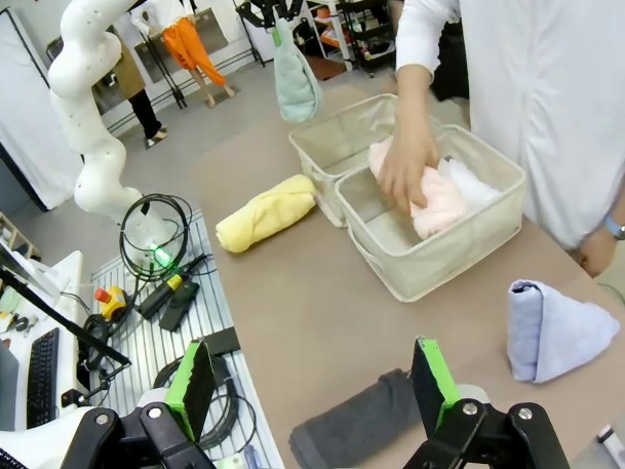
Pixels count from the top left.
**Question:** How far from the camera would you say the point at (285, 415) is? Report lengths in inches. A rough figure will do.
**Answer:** 22 inches.

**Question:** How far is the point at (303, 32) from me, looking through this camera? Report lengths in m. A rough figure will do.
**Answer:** 3.49 metres.

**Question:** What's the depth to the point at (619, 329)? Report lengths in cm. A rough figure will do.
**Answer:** 44 centimetres.

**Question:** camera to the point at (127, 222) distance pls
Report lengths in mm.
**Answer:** 945 millimetres.

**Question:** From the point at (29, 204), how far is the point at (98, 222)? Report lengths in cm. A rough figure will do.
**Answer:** 201 centimetres.

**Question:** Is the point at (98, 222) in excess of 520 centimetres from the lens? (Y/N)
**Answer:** N.

